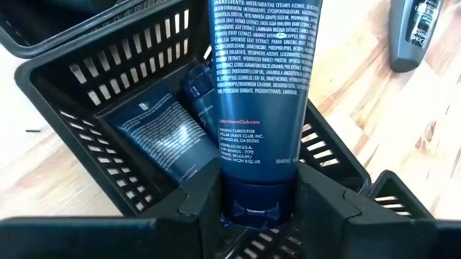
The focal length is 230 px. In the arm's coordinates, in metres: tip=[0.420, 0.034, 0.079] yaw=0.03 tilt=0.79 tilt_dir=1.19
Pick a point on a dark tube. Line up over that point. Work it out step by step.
Dark tube: at (260, 85)
Where the gripper would land: (253, 172)
Error right in the image ≈ -0.017 m, ignoring height (the point only appears right of the landing spot because of the viewpoint)
Error up in the image ≈ 0.021 m
Image right, in the arm's axes = (cos(yaw), sin(yaw)) = (cos(0.03), sin(0.03)) = (1.000, 0.030)
Image up, in the arm's axes = (-sin(yaw), cos(yaw)) = (-0.030, 1.000)
Move = error right × image right + error up × image up = -0.017 × (1.000, 0.030) + 0.021 × (-0.030, 1.000) = (-0.018, 0.020) m
Goal = tip + move = (0.420, 0.034) + (-0.018, 0.020) = (0.402, 0.054) m
Distance to move = √((-0.018)² + 0.020²) = 0.027 m
Lined up before moving (within 0.02 m)? 0.027 ≥ 0.02, so no
